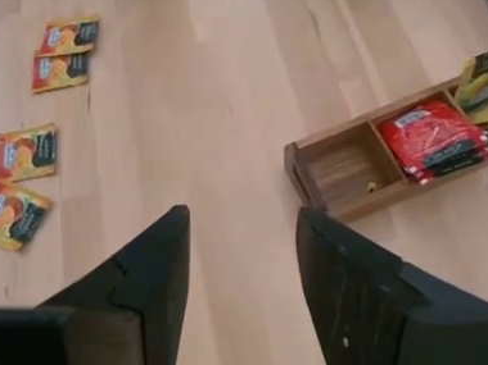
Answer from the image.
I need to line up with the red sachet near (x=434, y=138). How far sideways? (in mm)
right: 184

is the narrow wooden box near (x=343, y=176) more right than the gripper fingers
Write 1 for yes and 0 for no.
1

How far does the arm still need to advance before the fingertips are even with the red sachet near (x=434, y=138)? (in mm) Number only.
246

